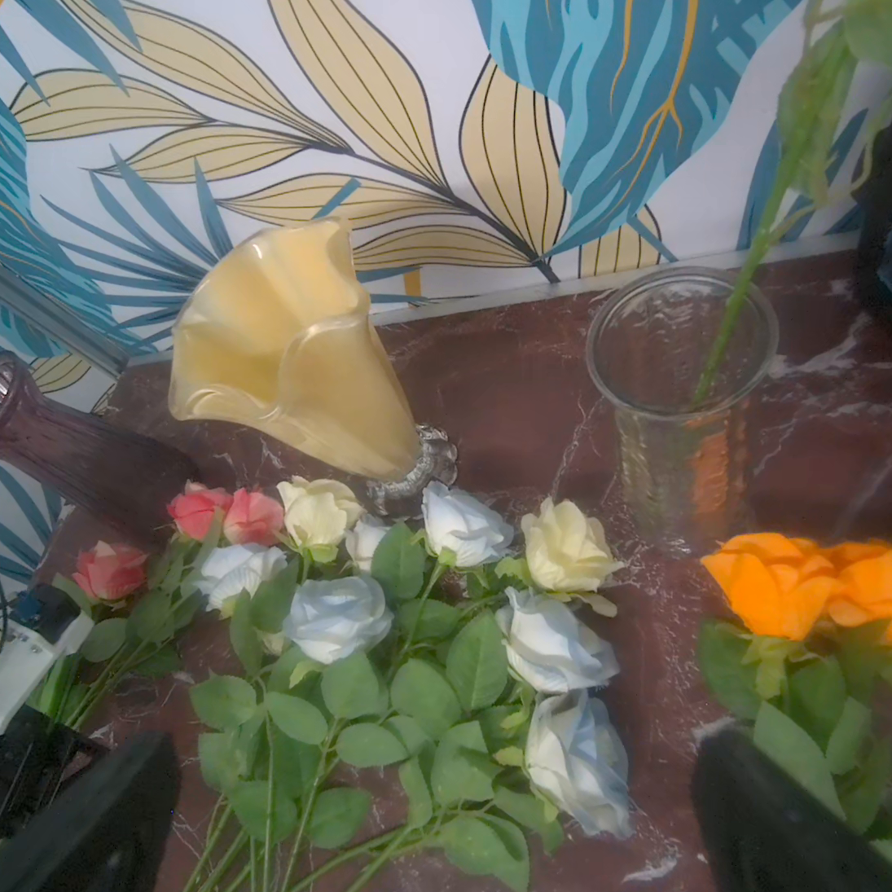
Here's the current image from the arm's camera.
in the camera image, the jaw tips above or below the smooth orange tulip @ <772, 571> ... below
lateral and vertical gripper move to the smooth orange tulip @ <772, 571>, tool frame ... right by 20cm and down by 12cm
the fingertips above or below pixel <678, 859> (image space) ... above
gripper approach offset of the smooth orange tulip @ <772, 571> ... 19cm
